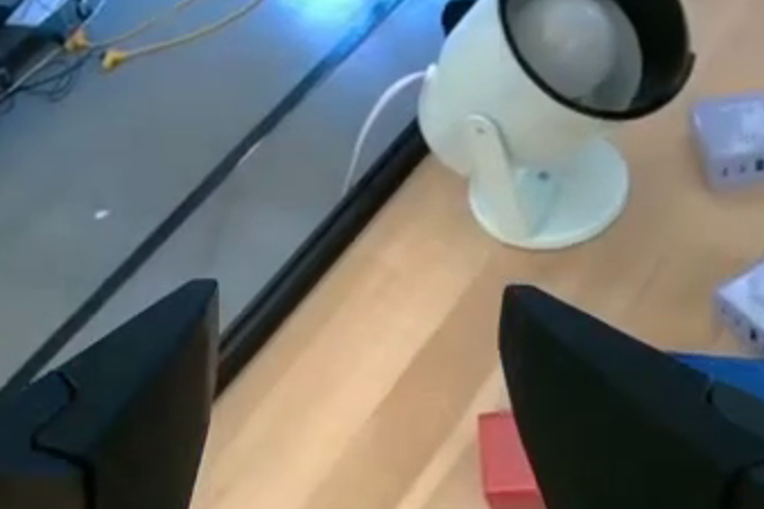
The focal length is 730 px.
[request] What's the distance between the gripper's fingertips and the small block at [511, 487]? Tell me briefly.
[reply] It measures 28.9 centimeters.
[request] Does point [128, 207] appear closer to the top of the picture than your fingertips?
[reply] Yes.
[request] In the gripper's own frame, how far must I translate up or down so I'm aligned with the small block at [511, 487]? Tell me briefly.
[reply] Shift 20.1 centimeters down.
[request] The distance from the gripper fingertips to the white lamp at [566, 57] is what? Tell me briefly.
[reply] 32.3 centimeters, roughly.
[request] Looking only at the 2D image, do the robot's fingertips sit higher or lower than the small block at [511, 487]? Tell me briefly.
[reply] In the 2D image, the robot's fingertips appear higher than the small block at [511, 487].
